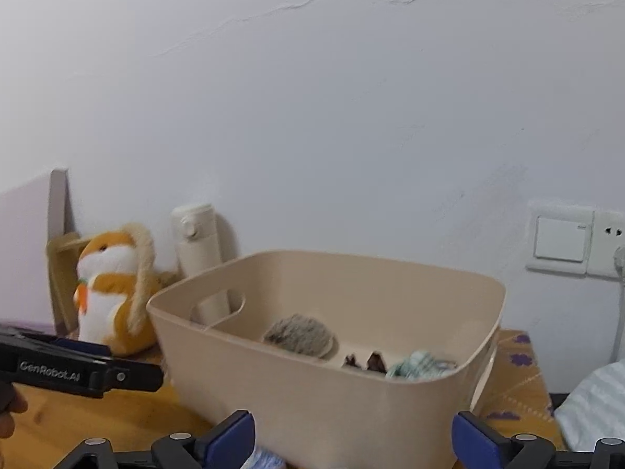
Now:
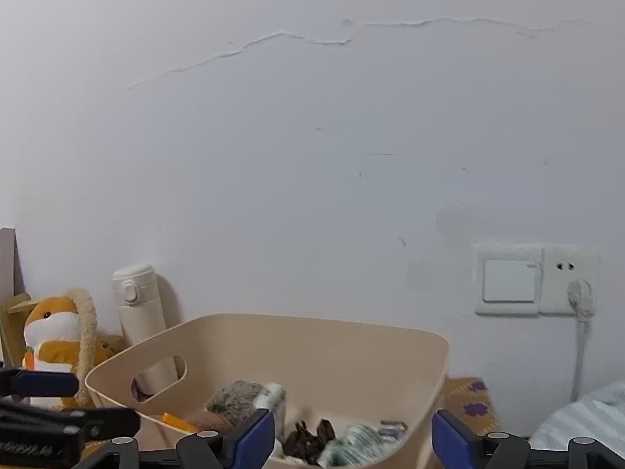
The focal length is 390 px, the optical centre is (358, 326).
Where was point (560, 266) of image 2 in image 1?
[609, 231]
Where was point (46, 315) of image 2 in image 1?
[102, 248]
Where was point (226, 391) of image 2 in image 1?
[283, 323]
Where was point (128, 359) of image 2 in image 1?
[184, 290]
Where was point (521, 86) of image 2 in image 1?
[579, 54]
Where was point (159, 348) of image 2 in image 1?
[216, 281]
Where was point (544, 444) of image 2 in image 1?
[583, 399]
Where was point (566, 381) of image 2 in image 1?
[607, 344]
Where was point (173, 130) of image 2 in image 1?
[236, 75]
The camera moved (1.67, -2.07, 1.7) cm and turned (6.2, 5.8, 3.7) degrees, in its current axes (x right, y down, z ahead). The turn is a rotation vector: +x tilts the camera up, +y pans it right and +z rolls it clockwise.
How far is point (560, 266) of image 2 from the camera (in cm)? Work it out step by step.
Match in image 1: (609, 231)
Lens distortion: too large to triangulate
Depth ≈ 46.0 cm
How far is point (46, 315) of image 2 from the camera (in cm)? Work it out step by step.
Match in image 1: (102, 248)
Lens distortion: too large to triangulate
Depth ≈ 39.2 cm
